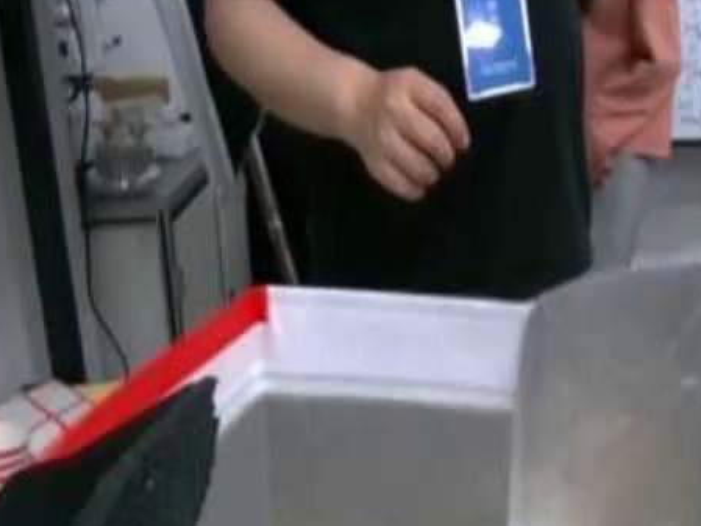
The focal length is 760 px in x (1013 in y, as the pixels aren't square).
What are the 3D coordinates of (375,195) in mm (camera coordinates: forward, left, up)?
(887, -32, 56)

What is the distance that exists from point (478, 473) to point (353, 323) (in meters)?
0.068

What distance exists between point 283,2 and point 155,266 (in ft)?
2.955

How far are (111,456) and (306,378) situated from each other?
19.1cm

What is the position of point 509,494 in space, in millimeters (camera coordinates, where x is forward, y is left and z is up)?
(296, -64, -70)

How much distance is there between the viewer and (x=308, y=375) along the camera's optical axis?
29.0cm

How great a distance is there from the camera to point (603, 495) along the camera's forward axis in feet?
0.952

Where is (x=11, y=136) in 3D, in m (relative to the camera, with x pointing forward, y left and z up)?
(1.263, 0.510, 0.139)

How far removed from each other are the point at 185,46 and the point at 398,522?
0.895 m

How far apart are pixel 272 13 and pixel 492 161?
268mm

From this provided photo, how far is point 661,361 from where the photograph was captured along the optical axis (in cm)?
27.1

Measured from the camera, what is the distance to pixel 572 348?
0.275 m

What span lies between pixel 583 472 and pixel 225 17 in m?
0.679

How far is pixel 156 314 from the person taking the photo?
1.741 metres

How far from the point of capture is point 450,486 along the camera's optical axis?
0.974ft

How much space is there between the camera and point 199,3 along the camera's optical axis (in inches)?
43.38

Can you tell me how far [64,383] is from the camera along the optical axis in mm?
1334

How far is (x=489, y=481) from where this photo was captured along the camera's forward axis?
296 mm
